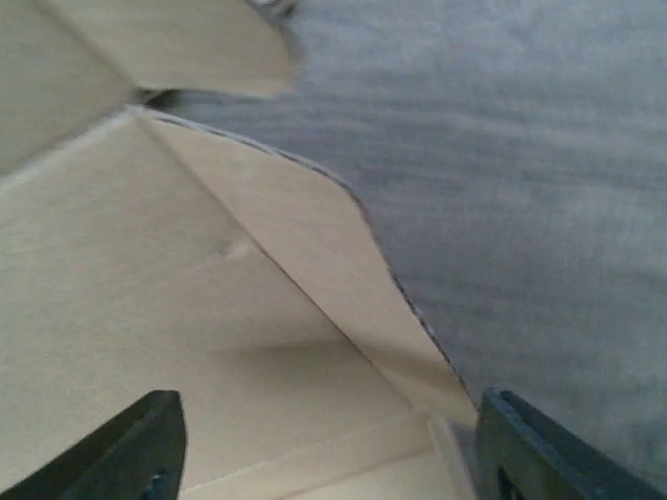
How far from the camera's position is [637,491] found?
60 millimetres

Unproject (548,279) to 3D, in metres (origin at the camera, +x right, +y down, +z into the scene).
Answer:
(0.082, 0.011, 0.187)

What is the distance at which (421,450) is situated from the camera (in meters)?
0.177

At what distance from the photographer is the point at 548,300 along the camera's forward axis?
0.604 ft

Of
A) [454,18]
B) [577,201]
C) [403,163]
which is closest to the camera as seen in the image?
[577,201]

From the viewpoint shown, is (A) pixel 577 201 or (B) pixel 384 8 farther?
(B) pixel 384 8

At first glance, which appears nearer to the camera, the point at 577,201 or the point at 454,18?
the point at 577,201

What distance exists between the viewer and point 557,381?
6.82 inches

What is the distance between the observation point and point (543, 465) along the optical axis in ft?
0.238

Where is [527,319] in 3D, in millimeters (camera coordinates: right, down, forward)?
(73, 26, 184)

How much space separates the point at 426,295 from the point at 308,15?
0.191 m

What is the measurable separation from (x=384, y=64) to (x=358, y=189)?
7.4 cm

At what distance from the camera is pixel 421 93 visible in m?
0.240

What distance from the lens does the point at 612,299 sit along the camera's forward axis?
177mm

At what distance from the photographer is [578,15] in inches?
8.87

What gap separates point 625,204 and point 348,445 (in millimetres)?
140

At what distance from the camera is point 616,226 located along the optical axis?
18.5 centimetres

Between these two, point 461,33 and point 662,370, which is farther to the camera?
point 461,33

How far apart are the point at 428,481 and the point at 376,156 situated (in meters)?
0.142

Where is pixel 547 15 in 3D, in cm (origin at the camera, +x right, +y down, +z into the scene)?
(10.2, -11.2, 23.1)

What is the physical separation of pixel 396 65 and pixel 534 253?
0.405 ft

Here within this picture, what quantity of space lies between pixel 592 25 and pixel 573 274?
120mm

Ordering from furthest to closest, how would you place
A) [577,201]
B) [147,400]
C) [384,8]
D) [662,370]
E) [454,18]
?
[384,8] > [454,18] > [577,201] > [662,370] > [147,400]
